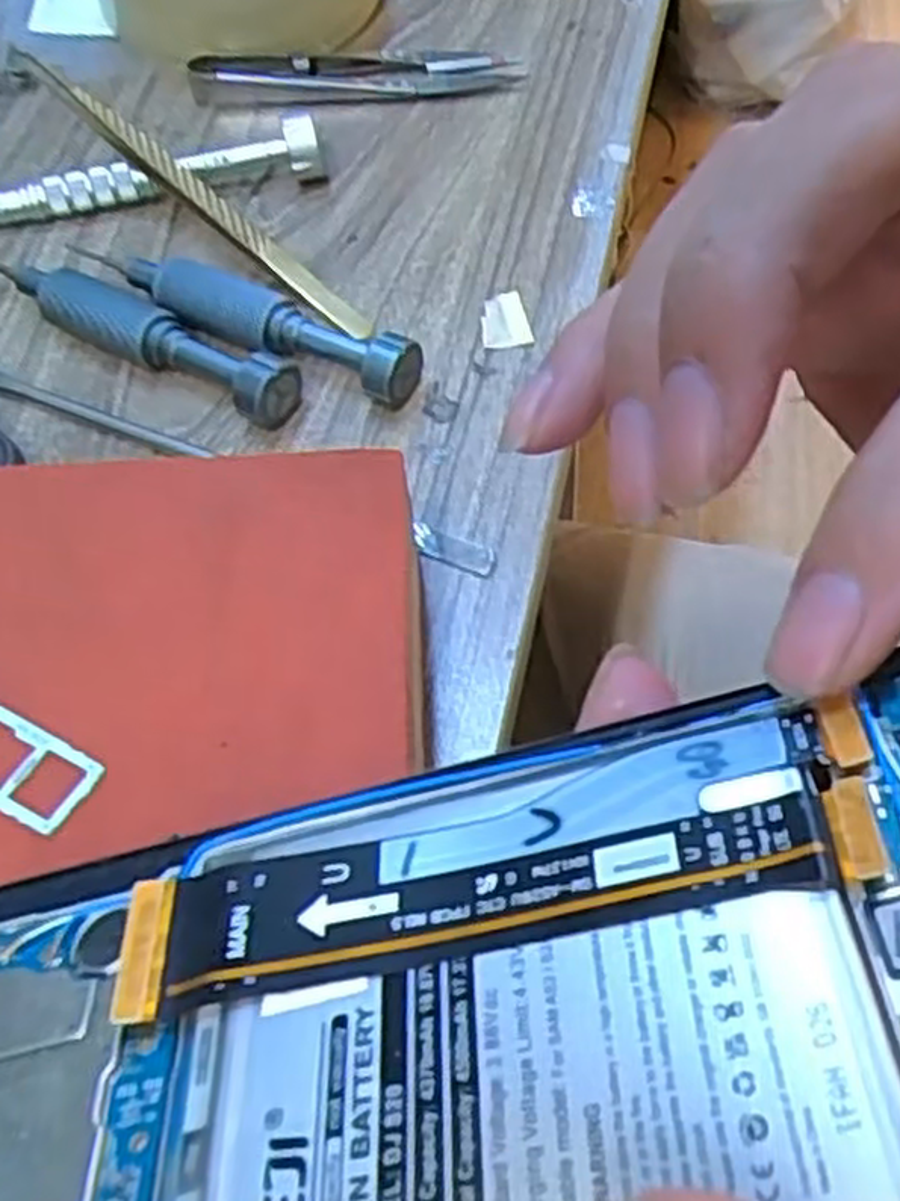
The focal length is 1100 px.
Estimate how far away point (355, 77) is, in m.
0.35
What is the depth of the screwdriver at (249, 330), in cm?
29.4
